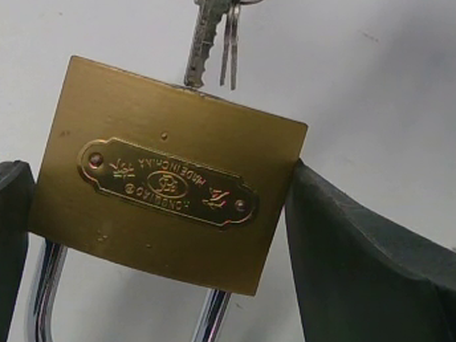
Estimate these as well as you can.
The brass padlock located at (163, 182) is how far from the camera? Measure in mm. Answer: 134mm
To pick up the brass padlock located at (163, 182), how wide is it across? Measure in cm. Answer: 6.3cm
